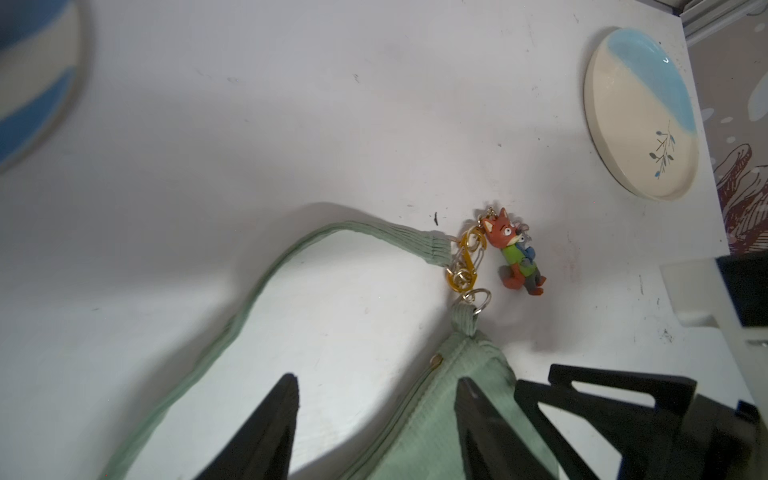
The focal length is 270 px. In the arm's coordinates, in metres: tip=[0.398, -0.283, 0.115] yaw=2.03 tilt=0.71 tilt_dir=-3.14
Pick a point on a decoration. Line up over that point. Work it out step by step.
Decoration: at (517, 253)
Going straight down, the gripper lands at: (327, 334)
Offset right in the picture ≈ 0.159 m
Offset up in the picture ≈ 0.055 m
Picture right, in the arm's axes = (cos(yaw), sin(yaw)) = (cos(2.03), sin(2.03)) = (-0.443, 0.896)
Picture up, in the arm's axes = (-sin(yaw), cos(yaw)) = (-0.896, -0.443)
Move = offset right × picture right + offset up × picture up = 0.159 × (-0.443, 0.896) + 0.055 × (-0.896, -0.443) = (-0.120, 0.118) m
Goal = tip + move = (0.398, -0.283) + (-0.120, 0.118) = (0.278, -0.165) m
Distance to move = √((-0.120)² + 0.118²) = 0.168 m
Lined up before the move (within 0.02 m)? 0.168 ≥ 0.02, so no
